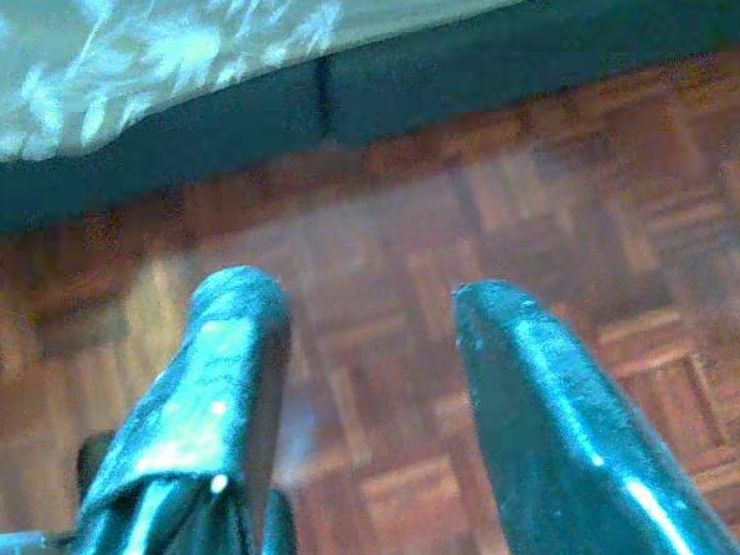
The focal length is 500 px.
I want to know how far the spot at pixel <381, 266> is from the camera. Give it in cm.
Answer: approx. 73.7 centimeters
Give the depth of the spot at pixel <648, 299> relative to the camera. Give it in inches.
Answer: approx. 30.1 inches
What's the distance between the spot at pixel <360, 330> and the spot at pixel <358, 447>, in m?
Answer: approx. 0.162 meters
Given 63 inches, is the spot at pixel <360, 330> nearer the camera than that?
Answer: yes
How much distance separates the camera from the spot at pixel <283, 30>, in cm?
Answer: approx. 46.6 centimeters
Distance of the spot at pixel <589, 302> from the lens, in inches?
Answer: approx. 29.9 inches
